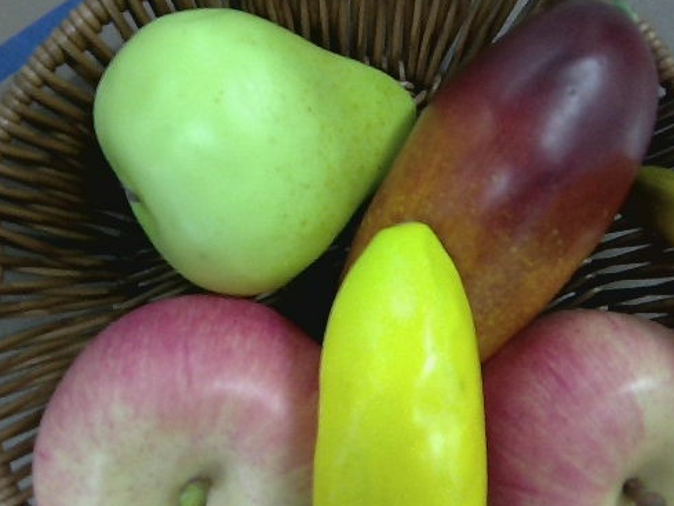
(1) I want to know how far the dark red fruit at (x=534, y=155) is from the pear at (x=237, y=141). (Unit: cm)
Solution: 7.0 centimetres
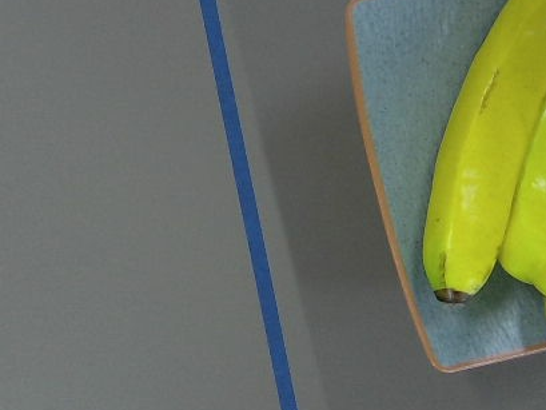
(2) I want to know how far point (x=279, y=186) is from the bananas at (x=534, y=158). (Unit: cm)
Solution: 14.4 centimetres
